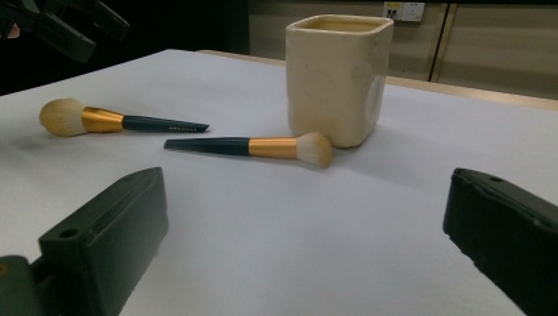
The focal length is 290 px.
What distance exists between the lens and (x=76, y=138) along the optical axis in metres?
0.330

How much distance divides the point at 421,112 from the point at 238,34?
4.140 feet

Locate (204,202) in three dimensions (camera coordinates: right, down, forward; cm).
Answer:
(-5.9, 3.6, 23.1)

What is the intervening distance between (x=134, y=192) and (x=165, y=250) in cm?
14.0

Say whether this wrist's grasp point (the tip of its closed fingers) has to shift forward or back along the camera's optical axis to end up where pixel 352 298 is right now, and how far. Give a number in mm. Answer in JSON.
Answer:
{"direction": "forward", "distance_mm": 46}

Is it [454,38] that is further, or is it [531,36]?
[454,38]

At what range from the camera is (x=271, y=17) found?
160.0cm

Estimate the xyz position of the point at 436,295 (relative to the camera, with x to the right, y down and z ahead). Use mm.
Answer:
(87, 76, 157)

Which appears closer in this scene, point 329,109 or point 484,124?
point 329,109

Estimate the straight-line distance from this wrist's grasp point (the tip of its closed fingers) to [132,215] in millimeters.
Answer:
63

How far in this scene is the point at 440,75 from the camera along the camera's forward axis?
1.343 metres

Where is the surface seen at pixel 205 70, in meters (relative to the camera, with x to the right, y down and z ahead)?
(-0.132, -0.158, 0.519)

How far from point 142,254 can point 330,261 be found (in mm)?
132

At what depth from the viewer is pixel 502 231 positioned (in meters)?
0.069

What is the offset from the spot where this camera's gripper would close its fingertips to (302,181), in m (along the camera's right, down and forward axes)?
(0.011, 0.014, 0.133)

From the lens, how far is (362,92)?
24.4cm

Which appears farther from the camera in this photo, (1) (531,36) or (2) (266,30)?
(2) (266,30)

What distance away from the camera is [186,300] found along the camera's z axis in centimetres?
16.3

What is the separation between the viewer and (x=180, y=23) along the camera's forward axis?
3.805 ft

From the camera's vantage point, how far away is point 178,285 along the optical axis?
0.171 metres

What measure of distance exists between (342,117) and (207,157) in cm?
13.6

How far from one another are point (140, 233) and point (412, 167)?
0.776 ft

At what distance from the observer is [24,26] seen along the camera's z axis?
0.235 m

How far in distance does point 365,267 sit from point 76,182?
0.843ft

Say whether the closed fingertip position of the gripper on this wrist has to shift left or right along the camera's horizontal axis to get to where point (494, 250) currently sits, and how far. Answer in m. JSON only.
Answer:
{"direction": "right", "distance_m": 0.046}

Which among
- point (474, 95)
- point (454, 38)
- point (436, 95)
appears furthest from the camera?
point (454, 38)

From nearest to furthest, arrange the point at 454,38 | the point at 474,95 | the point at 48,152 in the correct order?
the point at 48,152
the point at 474,95
the point at 454,38
